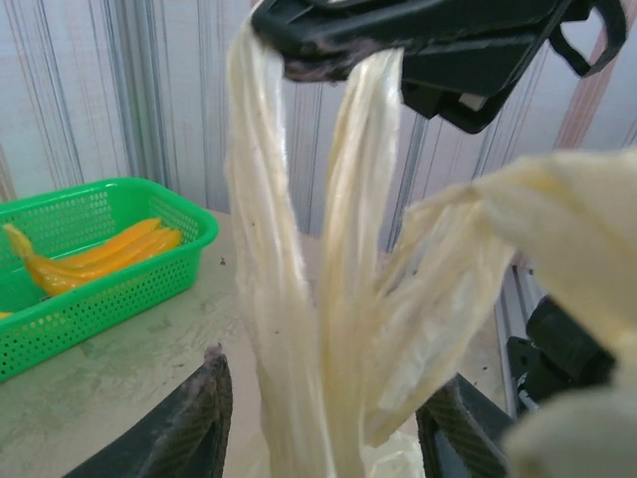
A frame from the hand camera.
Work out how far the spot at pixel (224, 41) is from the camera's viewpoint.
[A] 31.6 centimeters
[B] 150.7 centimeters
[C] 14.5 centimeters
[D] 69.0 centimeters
D
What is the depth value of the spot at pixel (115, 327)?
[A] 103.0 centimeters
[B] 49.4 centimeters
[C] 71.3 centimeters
B
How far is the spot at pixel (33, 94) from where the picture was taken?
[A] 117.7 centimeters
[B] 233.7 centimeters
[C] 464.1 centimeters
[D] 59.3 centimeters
D
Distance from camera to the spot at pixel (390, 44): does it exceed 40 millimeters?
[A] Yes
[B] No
A
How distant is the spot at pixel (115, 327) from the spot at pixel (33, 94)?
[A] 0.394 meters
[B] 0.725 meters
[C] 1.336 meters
A
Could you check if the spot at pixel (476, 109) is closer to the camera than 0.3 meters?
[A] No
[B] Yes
B
